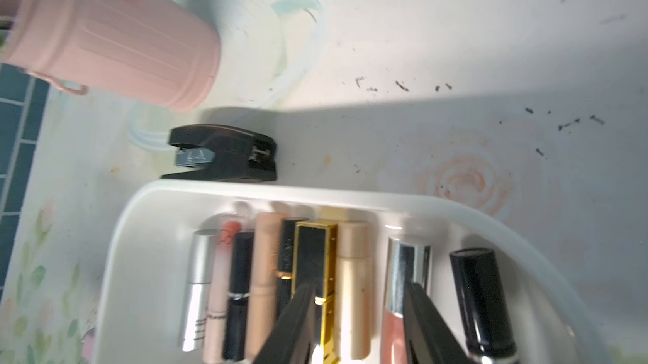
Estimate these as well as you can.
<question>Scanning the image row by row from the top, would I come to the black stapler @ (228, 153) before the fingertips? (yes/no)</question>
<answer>yes</answer>
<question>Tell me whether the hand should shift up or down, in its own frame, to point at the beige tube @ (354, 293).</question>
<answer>down</answer>
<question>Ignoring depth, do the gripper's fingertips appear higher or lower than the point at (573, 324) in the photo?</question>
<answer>higher</answer>
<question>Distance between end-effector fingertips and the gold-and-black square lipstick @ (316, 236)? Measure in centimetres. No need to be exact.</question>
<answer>approximately 5 centimetres</answer>
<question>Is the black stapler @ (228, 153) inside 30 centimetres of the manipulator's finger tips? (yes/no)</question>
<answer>yes</answer>
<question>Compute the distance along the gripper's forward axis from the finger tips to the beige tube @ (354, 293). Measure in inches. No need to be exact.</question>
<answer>approximately 1 inch</answer>
